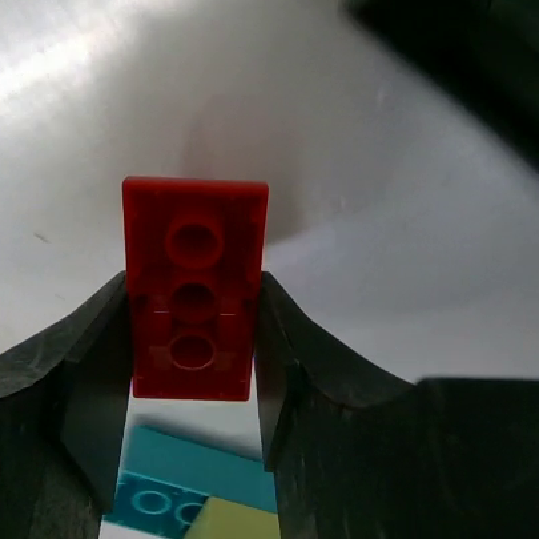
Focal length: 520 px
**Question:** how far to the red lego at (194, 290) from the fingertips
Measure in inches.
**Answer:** 1 inch in a straight line.

